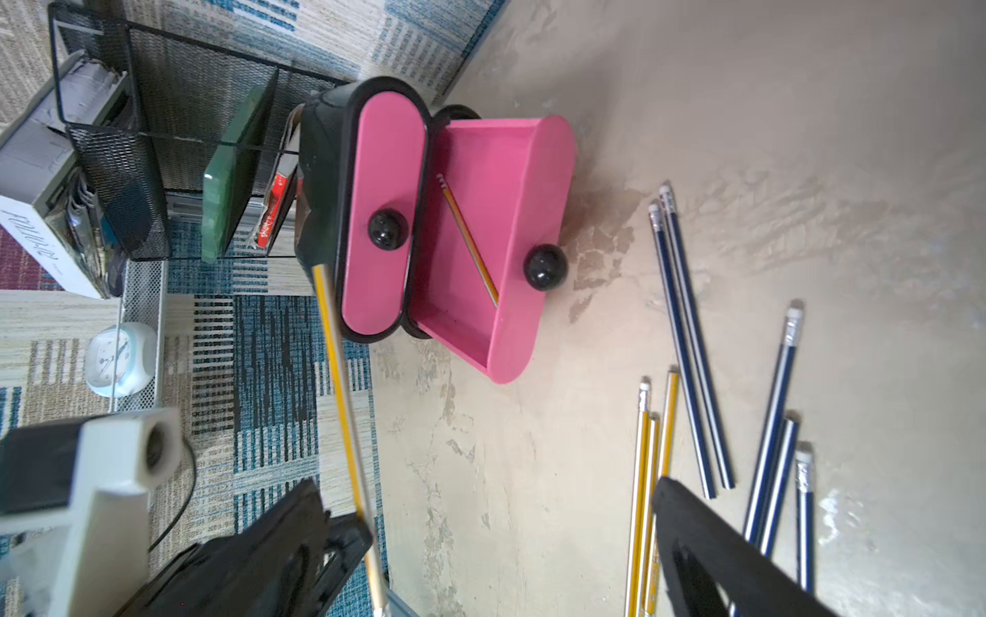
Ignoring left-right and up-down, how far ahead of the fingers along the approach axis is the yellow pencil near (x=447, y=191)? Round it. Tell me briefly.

Close to 29 centimeters.

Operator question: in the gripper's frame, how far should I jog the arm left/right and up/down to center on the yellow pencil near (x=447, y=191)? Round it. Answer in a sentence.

Shift 4 centimeters left and 3 centimeters up.

